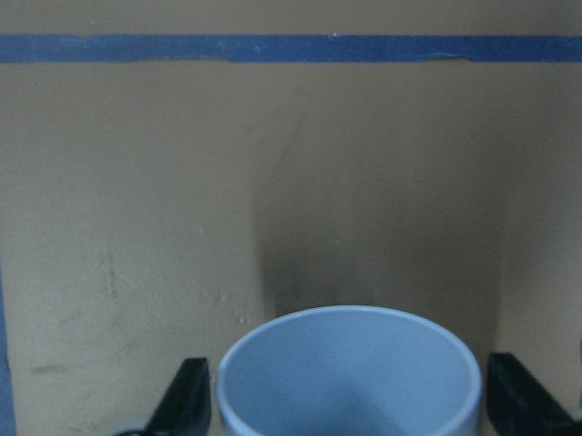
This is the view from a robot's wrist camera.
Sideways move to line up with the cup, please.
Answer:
0.2 in left
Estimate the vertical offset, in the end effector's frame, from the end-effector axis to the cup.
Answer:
0.2 in down
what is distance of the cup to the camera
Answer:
~6.5 in
